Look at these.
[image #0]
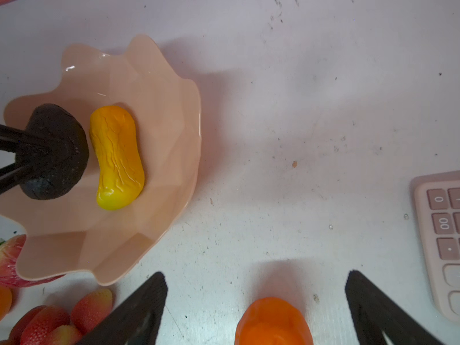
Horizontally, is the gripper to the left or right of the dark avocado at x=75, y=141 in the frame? right
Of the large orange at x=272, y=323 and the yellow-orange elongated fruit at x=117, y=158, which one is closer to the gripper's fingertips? the large orange
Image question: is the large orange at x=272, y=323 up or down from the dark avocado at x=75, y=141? down
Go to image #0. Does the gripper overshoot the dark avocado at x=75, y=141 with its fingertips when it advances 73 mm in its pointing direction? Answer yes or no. no
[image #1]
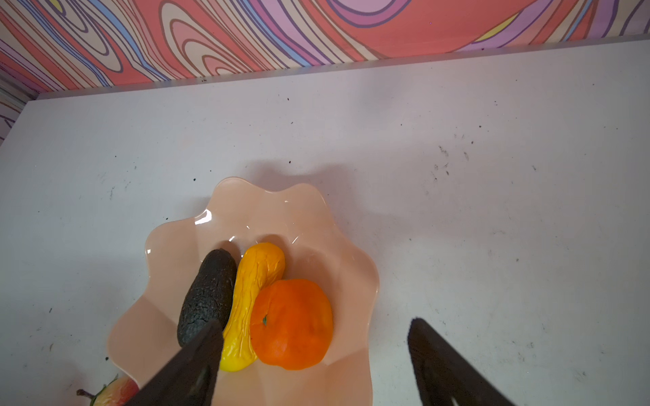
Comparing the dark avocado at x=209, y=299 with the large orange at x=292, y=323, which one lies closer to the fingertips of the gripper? the large orange
